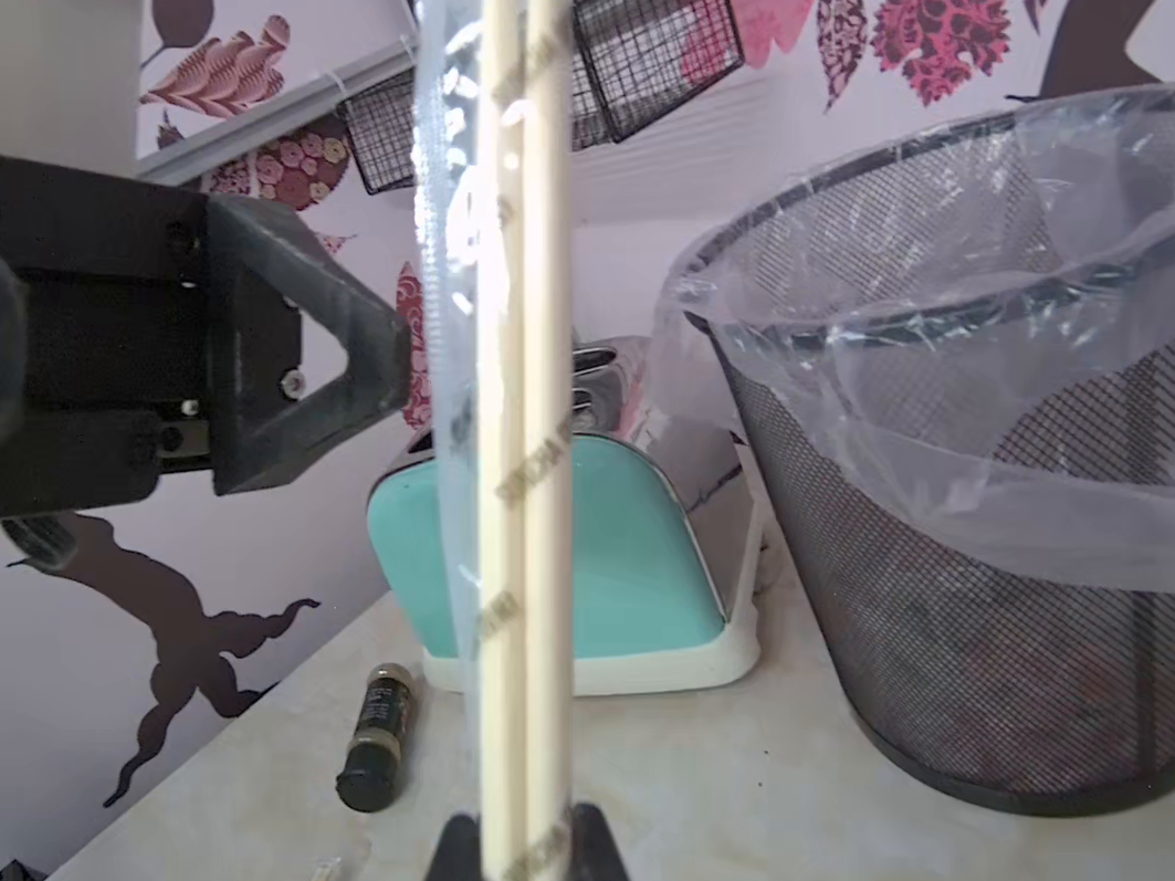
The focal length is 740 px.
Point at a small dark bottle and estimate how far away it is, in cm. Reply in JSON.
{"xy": [367, 782], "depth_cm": 53.5}
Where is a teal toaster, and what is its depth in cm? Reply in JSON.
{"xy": [661, 505], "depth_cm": 45.7}
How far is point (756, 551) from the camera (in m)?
0.55
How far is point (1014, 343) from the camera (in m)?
0.24
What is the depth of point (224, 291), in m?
0.17
